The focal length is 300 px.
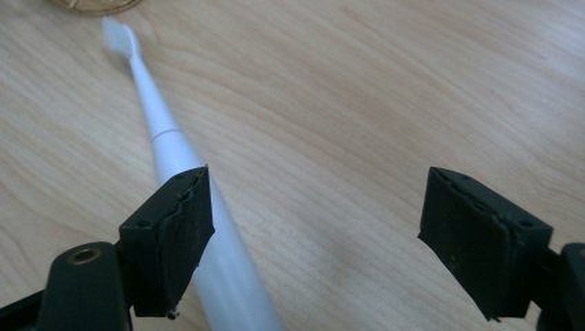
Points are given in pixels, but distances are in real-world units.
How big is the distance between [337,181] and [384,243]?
0.128 ft

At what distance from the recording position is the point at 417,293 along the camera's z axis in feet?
0.463

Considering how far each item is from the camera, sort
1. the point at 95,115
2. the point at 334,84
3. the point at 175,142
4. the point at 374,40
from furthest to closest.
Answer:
the point at 374,40 → the point at 334,84 → the point at 95,115 → the point at 175,142

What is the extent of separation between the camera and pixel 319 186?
0.517ft

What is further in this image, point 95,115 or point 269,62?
point 269,62

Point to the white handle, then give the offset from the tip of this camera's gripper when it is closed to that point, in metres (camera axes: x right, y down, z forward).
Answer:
[226,265], offset (-0.035, 0.033, 0.007)

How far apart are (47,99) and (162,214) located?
0.148m

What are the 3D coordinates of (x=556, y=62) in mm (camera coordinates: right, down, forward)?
(194, -75, 219)

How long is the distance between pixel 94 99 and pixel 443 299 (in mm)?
207

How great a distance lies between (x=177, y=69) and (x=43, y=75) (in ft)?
0.237

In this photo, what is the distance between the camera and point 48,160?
147mm

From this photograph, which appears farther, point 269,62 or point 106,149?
point 269,62

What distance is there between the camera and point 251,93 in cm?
17.7

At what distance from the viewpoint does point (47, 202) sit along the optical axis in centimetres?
13.9

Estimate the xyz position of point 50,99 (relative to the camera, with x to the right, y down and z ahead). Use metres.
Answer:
(-0.131, -0.035, 0.161)

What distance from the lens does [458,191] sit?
0.080 meters

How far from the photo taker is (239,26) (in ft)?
0.648

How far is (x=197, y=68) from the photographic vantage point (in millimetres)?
180
